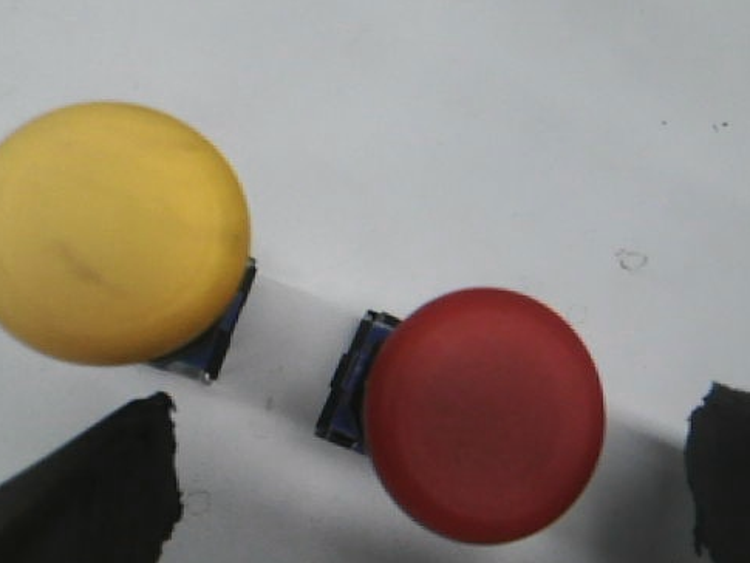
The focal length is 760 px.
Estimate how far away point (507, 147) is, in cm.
20.8
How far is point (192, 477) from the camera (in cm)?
17.2
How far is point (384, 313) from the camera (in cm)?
18.0
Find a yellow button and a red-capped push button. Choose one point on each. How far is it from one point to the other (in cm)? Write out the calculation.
Yellow button: at (107, 225), depth ≈ 10.6 cm
Red-capped push button: at (486, 402), depth ≈ 11.4 cm
Difference in the image plane ≈ 5.9 cm
Depth difference = 11.4 − 10.6 = 0.8 cm
Straight-line distance = √(difference in the image plane² + depth difference²) = √(5.9² + 0.8²) = 6.0 cm
